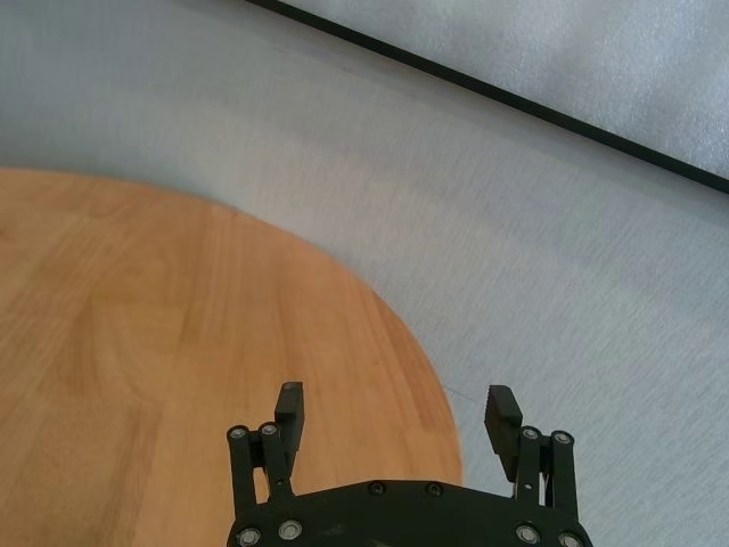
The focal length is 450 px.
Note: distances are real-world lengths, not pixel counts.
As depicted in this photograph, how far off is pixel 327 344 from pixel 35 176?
382 millimetres

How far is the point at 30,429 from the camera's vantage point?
10.06 inches

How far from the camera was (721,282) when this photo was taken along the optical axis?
1.531 ft

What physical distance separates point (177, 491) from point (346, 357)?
7.29 inches

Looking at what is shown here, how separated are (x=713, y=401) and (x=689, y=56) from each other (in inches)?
15.05

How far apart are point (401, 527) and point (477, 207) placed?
0.448 m

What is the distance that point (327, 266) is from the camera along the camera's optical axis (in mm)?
542

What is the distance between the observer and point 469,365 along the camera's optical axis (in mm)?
588

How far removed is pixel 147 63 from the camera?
1.802ft

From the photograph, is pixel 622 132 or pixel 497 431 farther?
pixel 622 132

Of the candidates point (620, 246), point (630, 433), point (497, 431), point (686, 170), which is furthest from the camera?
point (630, 433)

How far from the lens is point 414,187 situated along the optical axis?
519 mm

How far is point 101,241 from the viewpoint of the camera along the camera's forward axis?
1.418 ft

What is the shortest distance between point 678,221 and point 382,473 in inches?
15.45

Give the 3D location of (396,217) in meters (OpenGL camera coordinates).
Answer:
(0.039, 0.071, -0.539)

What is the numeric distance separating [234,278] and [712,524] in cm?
67.7

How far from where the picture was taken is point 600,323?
1.703ft

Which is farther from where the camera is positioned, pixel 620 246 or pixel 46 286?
pixel 620 246

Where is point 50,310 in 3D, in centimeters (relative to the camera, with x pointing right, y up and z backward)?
(-23.7, -2.6, -33.6)

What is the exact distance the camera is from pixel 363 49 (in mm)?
476

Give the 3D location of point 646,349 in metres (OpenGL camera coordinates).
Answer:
(0.327, -0.085, -0.516)

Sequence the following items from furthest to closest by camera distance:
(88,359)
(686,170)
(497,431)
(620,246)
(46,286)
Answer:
(620,246)
(686,170)
(46,286)
(88,359)
(497,431)
